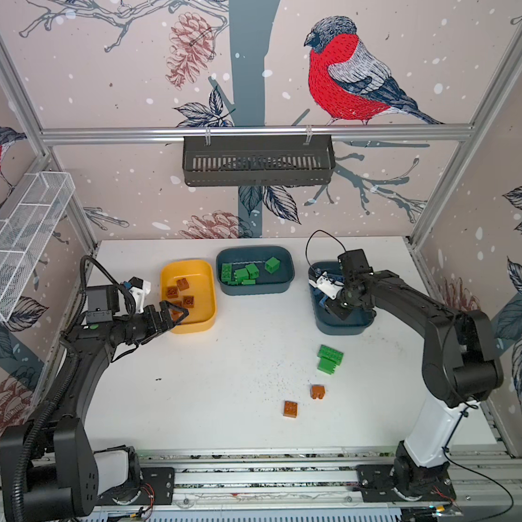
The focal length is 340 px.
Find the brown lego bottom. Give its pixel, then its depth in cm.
(290, 408), 84.0 cm
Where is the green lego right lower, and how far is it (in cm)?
(326, 365), 92.6 cm
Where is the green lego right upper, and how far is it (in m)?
(329, 353), 0.942 m
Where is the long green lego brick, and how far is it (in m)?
(226, 268), 1.144 m
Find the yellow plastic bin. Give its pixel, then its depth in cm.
(190, 284), 110.9 cm
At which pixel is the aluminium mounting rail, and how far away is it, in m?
(271, 481), 0.761 m
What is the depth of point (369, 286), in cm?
70.9
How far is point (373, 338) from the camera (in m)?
0.99
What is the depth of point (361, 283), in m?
0.73
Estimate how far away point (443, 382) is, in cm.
51.2
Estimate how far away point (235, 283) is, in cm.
109.1
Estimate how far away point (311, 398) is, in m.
0.87
